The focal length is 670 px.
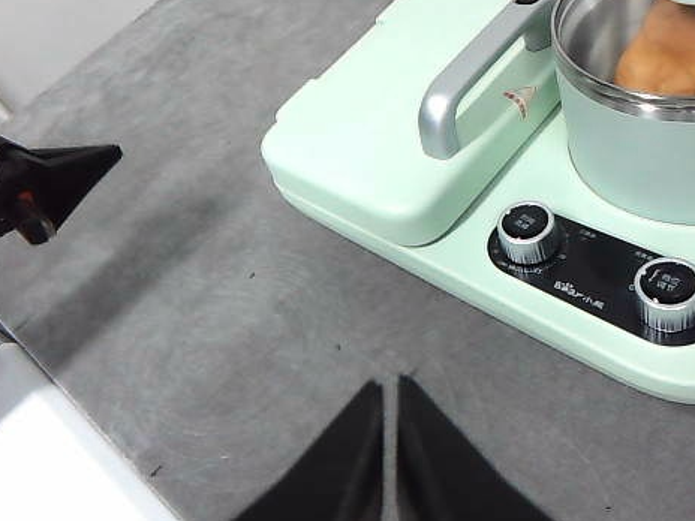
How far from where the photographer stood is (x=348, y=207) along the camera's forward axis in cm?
44.1

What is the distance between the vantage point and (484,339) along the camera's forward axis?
0.433 metres

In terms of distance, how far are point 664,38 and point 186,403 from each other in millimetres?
381

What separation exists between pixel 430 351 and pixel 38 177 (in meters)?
0.290

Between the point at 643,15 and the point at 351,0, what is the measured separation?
0.445 m

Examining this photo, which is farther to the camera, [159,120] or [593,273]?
[159,120]

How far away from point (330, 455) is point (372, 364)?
0.361 meters

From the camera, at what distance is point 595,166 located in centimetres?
38.3

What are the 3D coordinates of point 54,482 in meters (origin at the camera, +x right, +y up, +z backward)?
(-0.202, -0.154, -0.487)

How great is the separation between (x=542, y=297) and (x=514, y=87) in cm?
14.4

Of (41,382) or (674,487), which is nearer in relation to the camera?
(674,487)

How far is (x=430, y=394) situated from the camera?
1.389 feet

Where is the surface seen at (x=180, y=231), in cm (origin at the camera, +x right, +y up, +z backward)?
(-14.7, 2.6, -60.4)

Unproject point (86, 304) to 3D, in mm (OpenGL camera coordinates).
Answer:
(-220, -37, -588)

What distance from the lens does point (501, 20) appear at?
1.380 feet

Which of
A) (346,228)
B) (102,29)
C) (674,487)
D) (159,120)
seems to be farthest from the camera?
(102,29)

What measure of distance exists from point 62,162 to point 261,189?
171 millimetres

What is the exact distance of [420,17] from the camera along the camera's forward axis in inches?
20.49

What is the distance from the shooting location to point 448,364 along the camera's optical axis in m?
0.431

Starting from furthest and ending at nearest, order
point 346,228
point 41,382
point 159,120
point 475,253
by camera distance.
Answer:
1. point 159,120
2. point 41,382
3. point 346,228
4. point 475,253

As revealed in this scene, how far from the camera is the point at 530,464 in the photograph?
0.376 metres

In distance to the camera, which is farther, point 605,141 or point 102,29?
point 102,29

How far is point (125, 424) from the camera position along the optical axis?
49.5 centimetres
